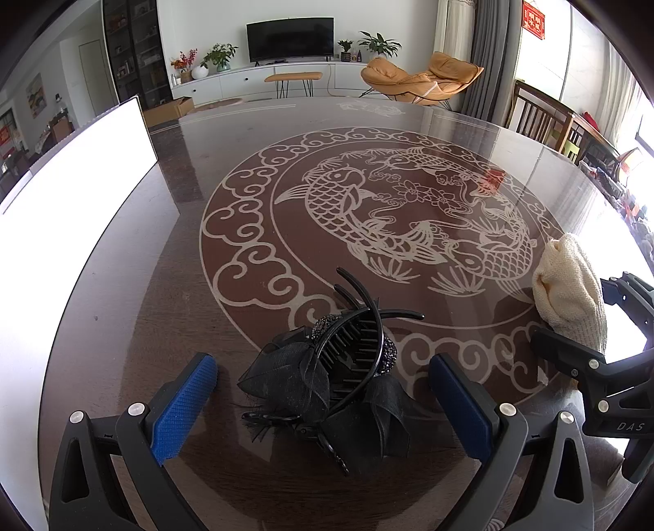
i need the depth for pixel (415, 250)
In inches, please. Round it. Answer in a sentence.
It's about 6 inches away.
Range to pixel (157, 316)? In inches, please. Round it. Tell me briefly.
5 inches or so.
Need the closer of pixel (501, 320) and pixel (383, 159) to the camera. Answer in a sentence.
It's pixel (501, 320).
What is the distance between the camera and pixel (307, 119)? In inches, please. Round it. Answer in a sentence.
Pixel (307, 119) sits about 12 inches away.
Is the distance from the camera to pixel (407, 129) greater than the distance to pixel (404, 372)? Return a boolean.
true
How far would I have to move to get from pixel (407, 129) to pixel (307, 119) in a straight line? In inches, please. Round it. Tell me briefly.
roughly 5 inches
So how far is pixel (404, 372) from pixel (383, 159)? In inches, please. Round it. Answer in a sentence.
They're about 8 inches apart.
